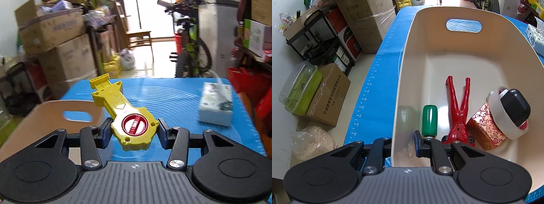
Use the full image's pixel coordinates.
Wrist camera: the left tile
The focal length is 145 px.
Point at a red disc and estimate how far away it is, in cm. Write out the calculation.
Location: (136, 124)
Edge pixels: (121, 124), (148, 124)
Apparent size = 148 - 121 = 27 px
Actual size ≈ 2.2 cm
Depth = focal length × actual size / apparent size = 145 × 2.2 / 27 = 11.8 cm
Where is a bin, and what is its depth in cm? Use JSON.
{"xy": [45, 117], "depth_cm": 31.1}
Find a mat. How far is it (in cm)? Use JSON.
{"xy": [165, 96], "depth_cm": 47.3}
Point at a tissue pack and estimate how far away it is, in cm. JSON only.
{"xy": [216, 105], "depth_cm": 31.1}
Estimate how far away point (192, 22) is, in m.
0.734
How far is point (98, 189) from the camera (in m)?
0.042
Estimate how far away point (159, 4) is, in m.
1.141
